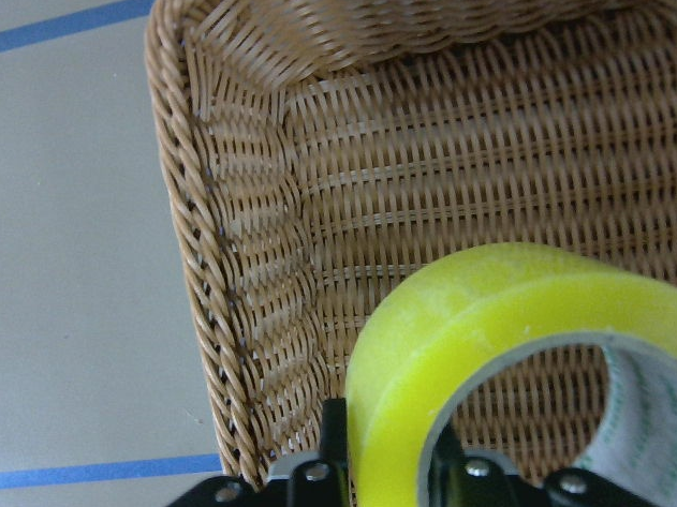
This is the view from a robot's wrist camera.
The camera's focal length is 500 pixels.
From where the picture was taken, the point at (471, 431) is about 24 cm away.
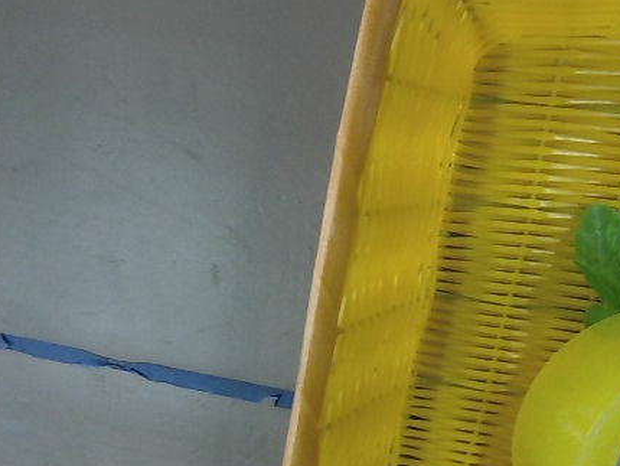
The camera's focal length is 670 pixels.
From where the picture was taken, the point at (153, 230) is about 33 cm away.
